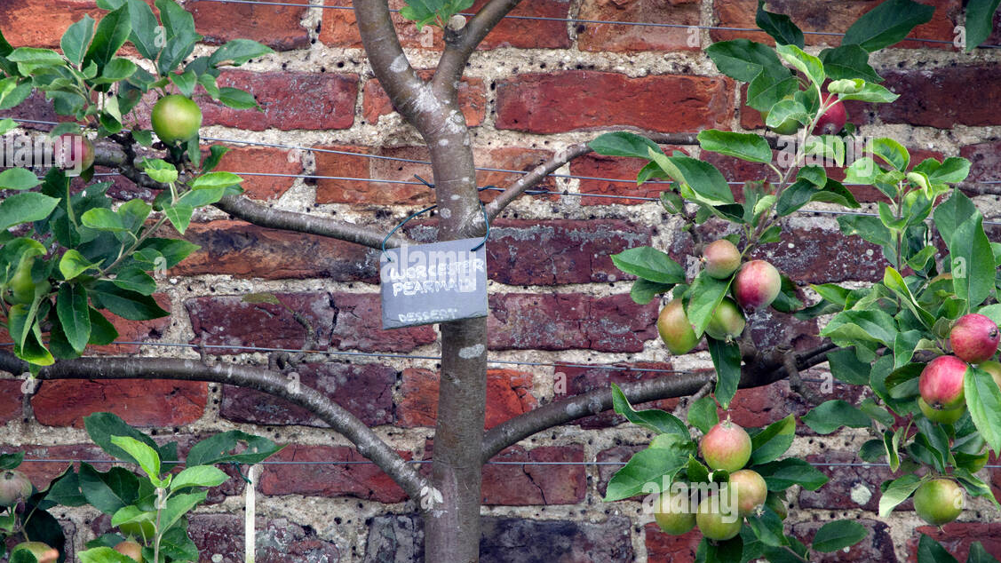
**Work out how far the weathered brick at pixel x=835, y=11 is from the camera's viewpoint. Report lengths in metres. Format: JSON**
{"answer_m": 1.28}

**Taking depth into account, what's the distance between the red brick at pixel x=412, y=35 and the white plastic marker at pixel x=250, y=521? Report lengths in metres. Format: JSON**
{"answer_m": 0.48}

